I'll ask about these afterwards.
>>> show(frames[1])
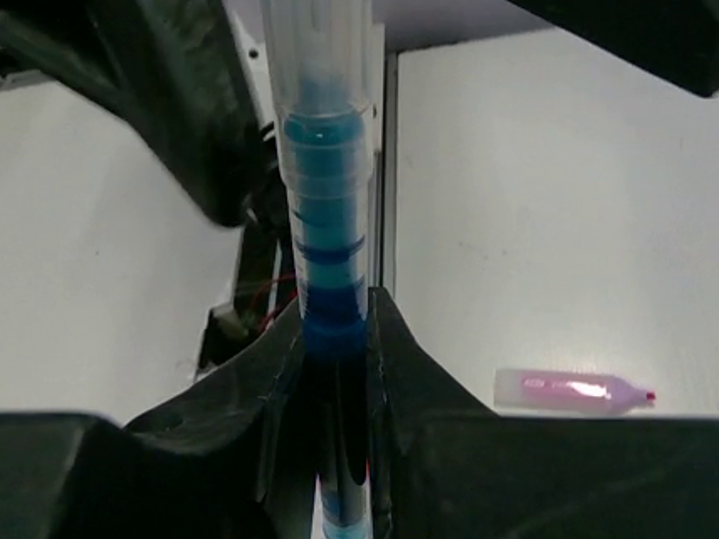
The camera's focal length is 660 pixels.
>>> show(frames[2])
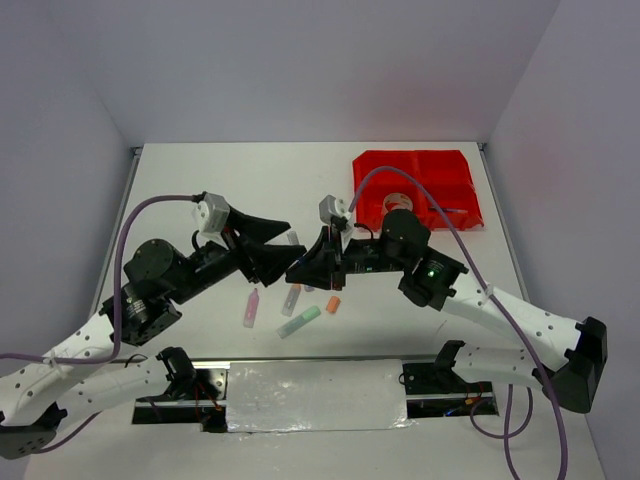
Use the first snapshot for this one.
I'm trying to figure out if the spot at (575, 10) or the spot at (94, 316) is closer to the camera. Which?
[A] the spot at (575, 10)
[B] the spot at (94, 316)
A

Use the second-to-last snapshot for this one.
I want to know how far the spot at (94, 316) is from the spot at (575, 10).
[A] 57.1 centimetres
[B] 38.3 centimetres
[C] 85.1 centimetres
A

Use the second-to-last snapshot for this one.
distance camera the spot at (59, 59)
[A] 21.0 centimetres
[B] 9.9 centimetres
B

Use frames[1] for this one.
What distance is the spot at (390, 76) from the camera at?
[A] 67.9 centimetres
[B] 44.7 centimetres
A

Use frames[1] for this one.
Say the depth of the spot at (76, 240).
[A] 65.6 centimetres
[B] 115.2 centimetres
A

